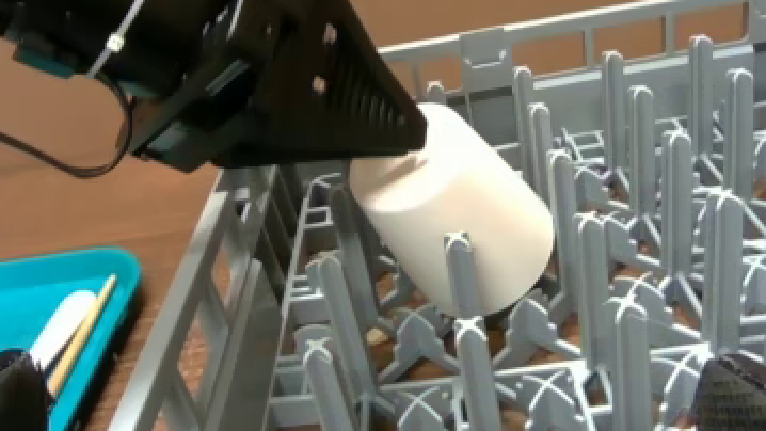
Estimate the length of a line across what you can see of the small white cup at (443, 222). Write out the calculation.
Real size ≈ 6.5 cm
Edges: (400, 259), (511, 166)
Apparent size = √((511 - 400)² + (259 - 166)²) = 145 px
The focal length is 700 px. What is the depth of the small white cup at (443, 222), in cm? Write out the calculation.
Distance from the camera = focal length · real size / apparent size = 700 · 6.5 / 145 = 31.4 cm
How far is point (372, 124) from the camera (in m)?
0.256
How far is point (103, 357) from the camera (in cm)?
38.4
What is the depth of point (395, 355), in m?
0.327
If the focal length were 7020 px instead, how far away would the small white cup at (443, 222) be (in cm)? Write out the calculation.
Distance from the camera = focal length · real size / apparent size = 7020 · 6.5 / 145 = 314.7 cm
